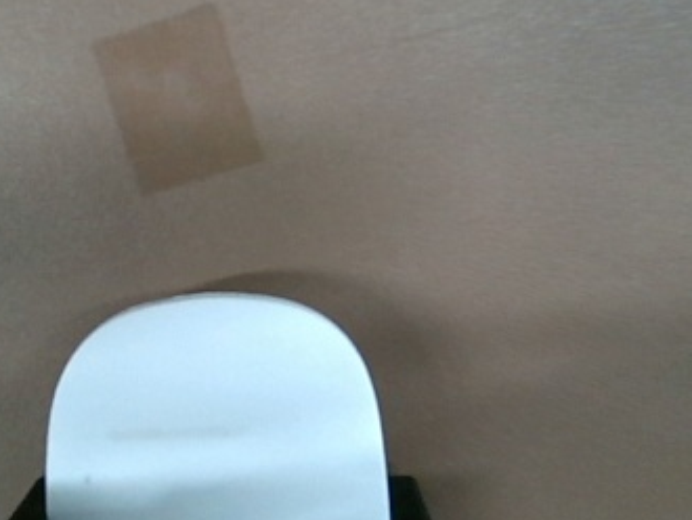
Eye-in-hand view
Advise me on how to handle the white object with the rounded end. Handle it gently and avoid scraping its smooth, glossy-looking surface.
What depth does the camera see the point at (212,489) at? Around 14.1 cm.
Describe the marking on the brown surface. There is a darker brown, four-sided patch with a slightly paler spot inside it.
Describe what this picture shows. A smooth white object with a rounded end and black parts on either side sits at the bottom of the view, over a plain brown surface with a darker four-sided patch at the upper left.
